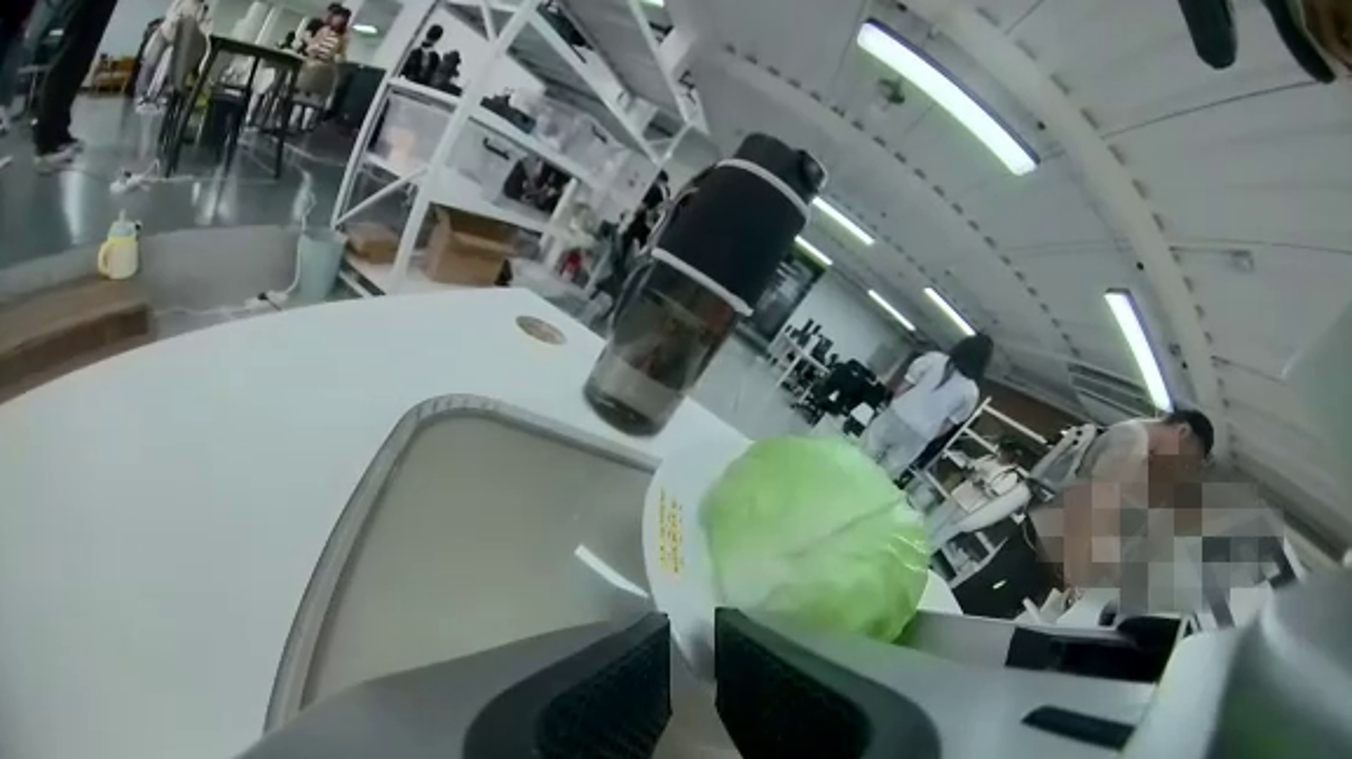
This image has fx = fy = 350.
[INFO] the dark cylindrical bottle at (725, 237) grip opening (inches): 3
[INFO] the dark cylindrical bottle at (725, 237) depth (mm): 223
